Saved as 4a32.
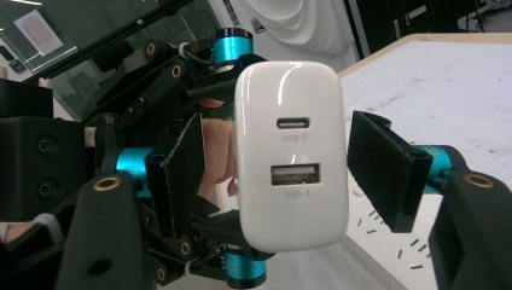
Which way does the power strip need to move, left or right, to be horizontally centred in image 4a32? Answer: Left.
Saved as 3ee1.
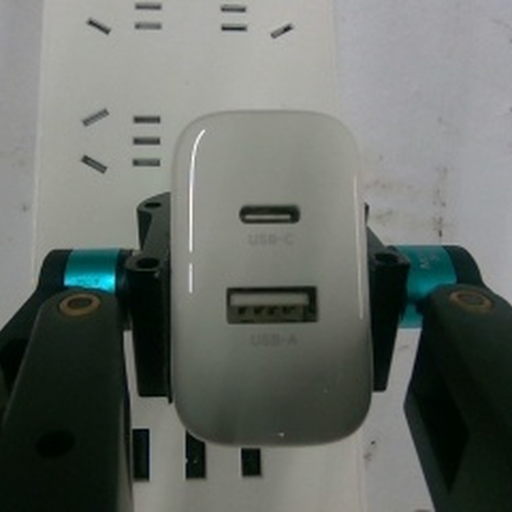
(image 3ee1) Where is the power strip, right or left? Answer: Left.
